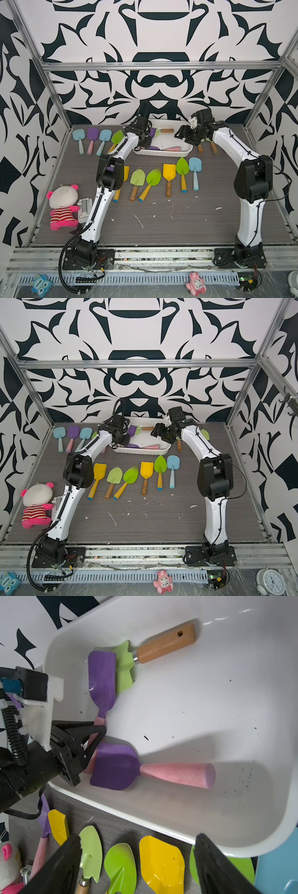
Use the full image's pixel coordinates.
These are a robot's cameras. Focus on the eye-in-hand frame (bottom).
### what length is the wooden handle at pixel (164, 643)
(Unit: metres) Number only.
0.083

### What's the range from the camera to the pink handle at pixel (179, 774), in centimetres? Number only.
20.9

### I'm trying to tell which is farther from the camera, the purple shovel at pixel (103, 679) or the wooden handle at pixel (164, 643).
purple shovel

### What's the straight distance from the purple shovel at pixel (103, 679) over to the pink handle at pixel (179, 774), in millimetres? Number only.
196

